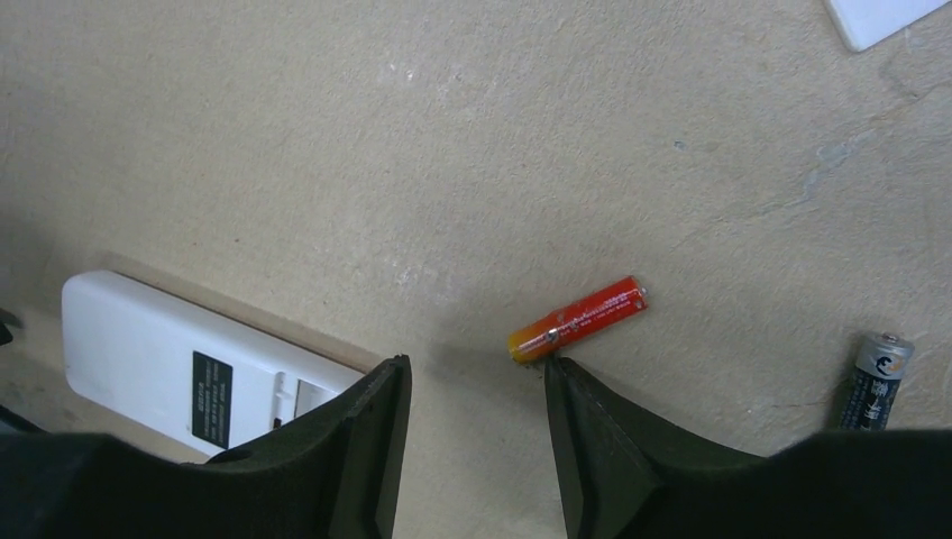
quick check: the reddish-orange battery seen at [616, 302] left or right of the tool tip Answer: right
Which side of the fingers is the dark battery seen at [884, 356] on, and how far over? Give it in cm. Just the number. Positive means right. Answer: 10.1
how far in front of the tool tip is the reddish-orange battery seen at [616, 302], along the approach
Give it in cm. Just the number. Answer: 0.6
